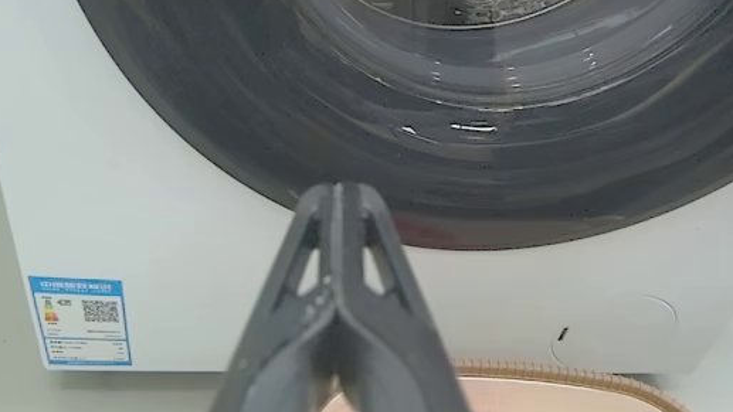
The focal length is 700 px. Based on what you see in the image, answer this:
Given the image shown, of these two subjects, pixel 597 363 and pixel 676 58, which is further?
pixel 597 363

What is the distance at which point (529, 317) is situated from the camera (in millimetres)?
606

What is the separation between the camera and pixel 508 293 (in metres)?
0.578

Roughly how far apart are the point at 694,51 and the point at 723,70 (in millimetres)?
21

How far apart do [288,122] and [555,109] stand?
0.172m

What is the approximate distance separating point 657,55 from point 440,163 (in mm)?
153

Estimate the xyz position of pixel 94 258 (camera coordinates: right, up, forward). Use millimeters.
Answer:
(-197, -38, 497)

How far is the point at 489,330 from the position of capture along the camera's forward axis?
0.610 metres

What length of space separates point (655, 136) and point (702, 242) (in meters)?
0.158

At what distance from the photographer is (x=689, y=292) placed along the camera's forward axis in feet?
2.004

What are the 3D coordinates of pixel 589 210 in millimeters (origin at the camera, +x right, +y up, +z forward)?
(150, -3, 474)

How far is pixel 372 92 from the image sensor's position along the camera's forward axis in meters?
0.425

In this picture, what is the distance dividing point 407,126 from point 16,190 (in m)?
0.261

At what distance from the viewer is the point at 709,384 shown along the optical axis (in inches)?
29.60

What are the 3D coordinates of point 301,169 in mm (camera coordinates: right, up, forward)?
(-40, 23, 429)

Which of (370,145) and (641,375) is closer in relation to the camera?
(370,145)

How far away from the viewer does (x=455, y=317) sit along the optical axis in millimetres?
588

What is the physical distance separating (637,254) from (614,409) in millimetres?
125

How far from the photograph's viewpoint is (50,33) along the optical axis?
0.379 metres

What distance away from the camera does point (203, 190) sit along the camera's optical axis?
464 millimetres
